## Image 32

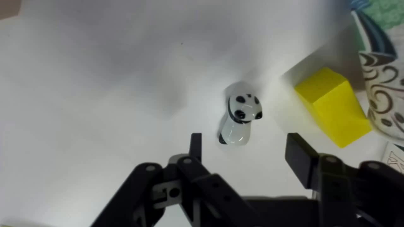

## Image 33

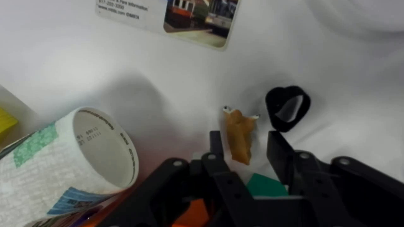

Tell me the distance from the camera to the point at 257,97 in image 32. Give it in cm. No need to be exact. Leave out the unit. 20
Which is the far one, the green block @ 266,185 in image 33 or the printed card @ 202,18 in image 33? green block
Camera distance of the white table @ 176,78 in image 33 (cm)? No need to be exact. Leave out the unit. 16
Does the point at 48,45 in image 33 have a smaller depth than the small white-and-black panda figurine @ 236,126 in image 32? yes
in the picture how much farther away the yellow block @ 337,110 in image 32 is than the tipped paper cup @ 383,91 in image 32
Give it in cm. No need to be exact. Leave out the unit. 3
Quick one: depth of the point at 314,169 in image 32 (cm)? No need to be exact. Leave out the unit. 13
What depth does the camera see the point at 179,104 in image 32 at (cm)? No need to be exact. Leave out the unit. 19
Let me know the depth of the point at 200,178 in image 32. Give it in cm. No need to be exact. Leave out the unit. 10
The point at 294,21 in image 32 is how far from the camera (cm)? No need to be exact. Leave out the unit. 17
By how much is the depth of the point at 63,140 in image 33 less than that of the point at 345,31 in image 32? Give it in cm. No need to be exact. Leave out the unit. 5
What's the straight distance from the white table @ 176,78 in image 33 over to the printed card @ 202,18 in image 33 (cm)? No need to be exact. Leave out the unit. 4
